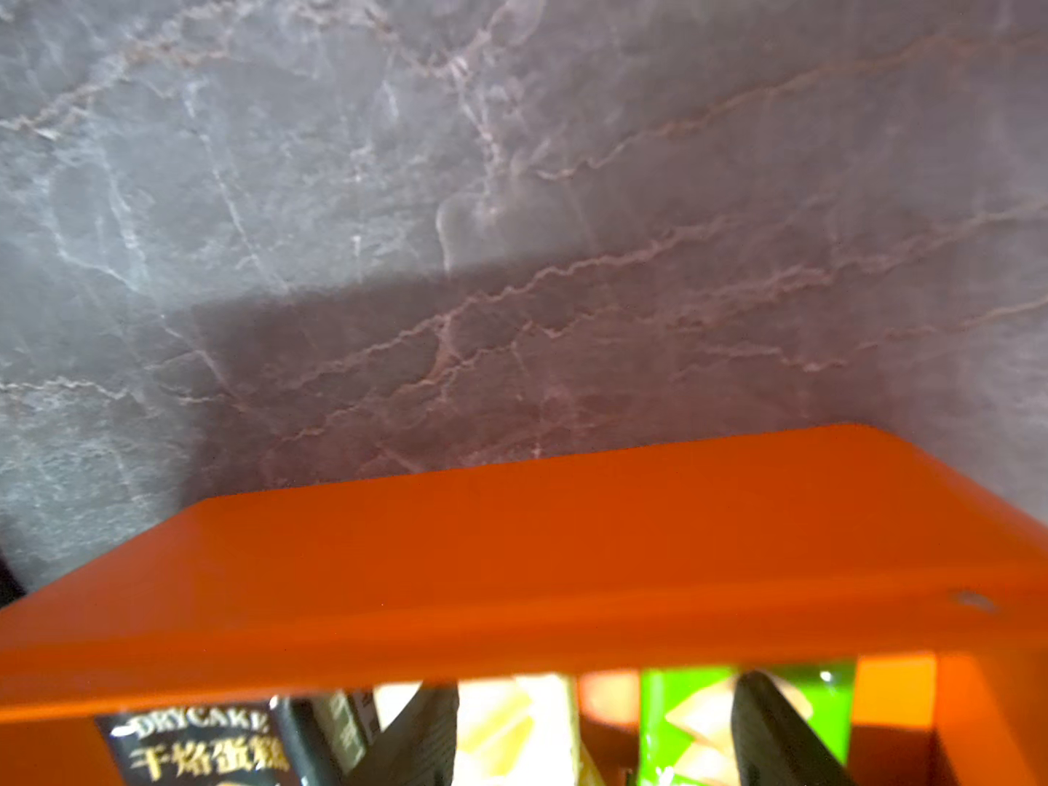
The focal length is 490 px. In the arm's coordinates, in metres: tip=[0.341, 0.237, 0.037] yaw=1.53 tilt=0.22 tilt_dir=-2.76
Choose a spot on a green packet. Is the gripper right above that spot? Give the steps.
Green packet: at (693, 733)
Spot straight below the gripper: (601, 621)
Error right in the picture ≈ 0.022 m
Error up in the picture ≈ -0.017 m
Picture right, in the arm's axes = (cos(yaw), sin(yaw)) = (cos(1.53), sin(1.53)) = (0.041, 0.999)
Picture up, in the arm's axes = (-sin(yaw), cos(yaw)) = (-0.999, 0.041)
Move = error right * picture right + error up * picture up = 0.022 * (0.041, 0.999) + (-0.017) * (-0.999, 0.041) = (0.018, 0.021) m
Target = tip + move = (0.341, 0.237) + (0.018, 0.021) = (0.359, 0.258) m
Distance to move = sqrt(0.018^2 + 0.021^2) = 0.028 m
Lined up (within 0.02 m)? 0.028 >= 0.02, so no
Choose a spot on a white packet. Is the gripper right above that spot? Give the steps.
White packet: at (511, 741)
Spot straight below the gripper: (601, 621)
Error right in the picture ≈ -0.019 m
Error up in the picture ≈ -0.017 m
Picture right, in the arm's axes = (cos(yaw), sin(yaw)) = (cos(1.53), sin(1.53)) = (0.041, 0.999)
Picture up, in the arm's axes = (-sin(yaw), cos(yaw)) = (-0.999, 0.041)
Move = error right * picture right + error up * picture up = -0.019 * (0.041, 0.999) + (-0.017) * (-0.999, 0.041) = (0.016, -0.020) m
Target = tip + move = (0.341, 0.237) + (0.016, -0.020) = (0.357, 0.217) m
Distance to move = sqrt(0.016^2 + (-0.020)^2) = 0.026 m
Lined up (within 0.02 m)? 0.026 >= 0.02, so no
